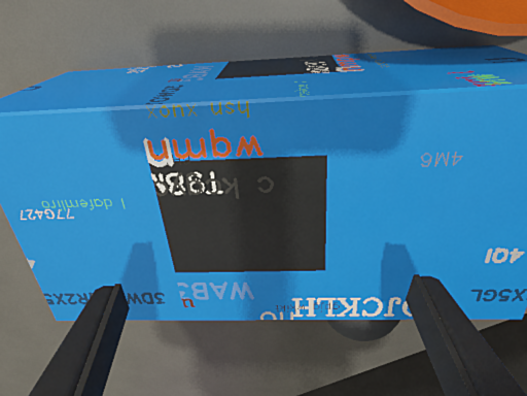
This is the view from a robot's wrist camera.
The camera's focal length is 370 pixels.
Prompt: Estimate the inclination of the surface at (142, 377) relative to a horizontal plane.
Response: 0 degrees

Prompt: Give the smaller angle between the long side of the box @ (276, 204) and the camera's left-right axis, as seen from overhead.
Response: 4 degrees

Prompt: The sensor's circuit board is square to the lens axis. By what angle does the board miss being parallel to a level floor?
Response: 30 degrees

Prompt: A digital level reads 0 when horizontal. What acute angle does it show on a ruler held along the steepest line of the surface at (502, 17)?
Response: 73 degrees

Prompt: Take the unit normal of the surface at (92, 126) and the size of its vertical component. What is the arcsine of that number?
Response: 90 degrees

